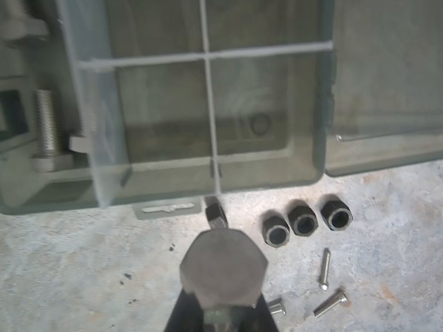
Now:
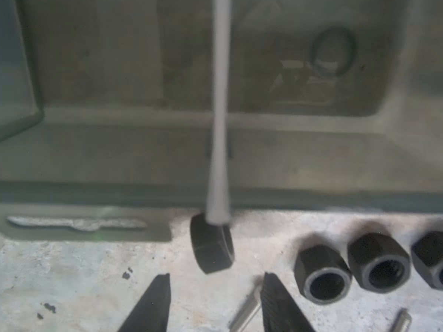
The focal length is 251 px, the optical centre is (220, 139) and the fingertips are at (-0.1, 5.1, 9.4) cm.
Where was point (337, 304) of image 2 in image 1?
[286, 248]
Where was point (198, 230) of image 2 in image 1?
[209, 213]
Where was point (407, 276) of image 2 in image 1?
[316, 225]
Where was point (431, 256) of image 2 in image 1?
[326, 213]
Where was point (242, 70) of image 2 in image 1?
[222, 137]
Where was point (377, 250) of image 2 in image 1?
[299, 213]
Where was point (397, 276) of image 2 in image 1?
[312, 226]
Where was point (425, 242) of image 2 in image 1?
[325, 207]
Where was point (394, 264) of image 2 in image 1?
[309, 219]
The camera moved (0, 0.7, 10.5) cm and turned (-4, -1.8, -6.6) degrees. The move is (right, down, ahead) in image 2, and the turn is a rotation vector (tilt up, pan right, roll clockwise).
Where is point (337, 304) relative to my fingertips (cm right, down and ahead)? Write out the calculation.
In image 1: (286, 248)
Lens distortion: small
Without the rotation = (286, 248) rotated by (4, 1.8, 6.6) degrees = (281, 236)
Disparity in y = 236 - 304 = -68 px
Pixels from centre = 236 - 139 = 97 px
Depth = (focal length * move down - pixels from centre * move ahead) / disparity = (251 * 0.7 - 97 * 10.5) / (-68) = (175.7 - 1018.5) / (-68) = -842.8 / (-68) = 12.4 cm
Right of the camera ≈ 5.8 cm
Down from the camera ≈ 7.6 cm
Offset = (right, down, depth) - fingertips = (5.8, 7.6, 12.4) - (-0.1, 5.1, 9.4) = (5.9, 2.5, 3.0) cm
Between the fingers? no
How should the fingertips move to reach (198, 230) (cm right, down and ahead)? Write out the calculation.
In image 1: (209, 213)
Lens distortion: small, but non-square pixels can throw off triangulation
Depth by eye ≈ 9.5 cm
Right of the camera ≈ -0.8 cm
Down from the camera ≈ 3.2 cm
Offset = (right, down, depth) - fingertips = (-0.8, 3.2, 9.5) - (-0.1, 5.1, 9.4) = (-0.7, -1.9, 0.1) cm
Between the fingers? maybe
